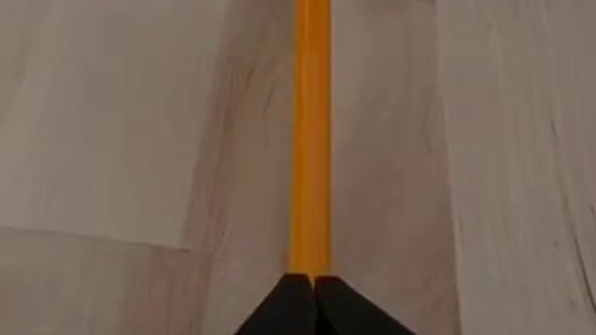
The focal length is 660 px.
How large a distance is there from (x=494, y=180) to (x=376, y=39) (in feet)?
0.120

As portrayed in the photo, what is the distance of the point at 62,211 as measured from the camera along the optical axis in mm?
104

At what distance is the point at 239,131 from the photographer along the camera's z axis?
0.117m

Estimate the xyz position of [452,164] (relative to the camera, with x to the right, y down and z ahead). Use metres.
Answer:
(0.027, 0.000, 0.117)

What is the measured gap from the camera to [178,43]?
0.414 ft

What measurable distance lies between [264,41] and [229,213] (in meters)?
0.039

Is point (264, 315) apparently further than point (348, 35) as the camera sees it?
No

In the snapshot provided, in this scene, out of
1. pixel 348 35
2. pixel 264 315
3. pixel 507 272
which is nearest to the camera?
pixel 264 315

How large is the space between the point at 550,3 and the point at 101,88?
3.73 inches

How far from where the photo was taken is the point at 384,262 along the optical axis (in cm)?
10.6

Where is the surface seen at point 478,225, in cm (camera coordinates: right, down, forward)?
(3.0, 1.0, 11.1)

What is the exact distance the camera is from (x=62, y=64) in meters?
0.119

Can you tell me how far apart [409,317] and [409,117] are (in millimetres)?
38

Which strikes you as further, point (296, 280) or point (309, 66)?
point (309, 66)

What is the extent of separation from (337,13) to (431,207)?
0.152ft

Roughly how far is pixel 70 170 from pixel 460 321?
0.220 feet

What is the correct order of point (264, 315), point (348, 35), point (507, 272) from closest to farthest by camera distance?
point (264, 315) → point (507, 272) → point (348, 35)

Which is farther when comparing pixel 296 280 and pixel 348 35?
pixel 348 35

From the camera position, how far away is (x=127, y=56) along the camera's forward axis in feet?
0.403

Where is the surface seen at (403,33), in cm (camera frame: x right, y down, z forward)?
(2.1, -2.6, 13.3)

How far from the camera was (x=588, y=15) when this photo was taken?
144mm

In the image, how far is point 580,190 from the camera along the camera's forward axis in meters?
0.118

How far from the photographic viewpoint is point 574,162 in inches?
4.77
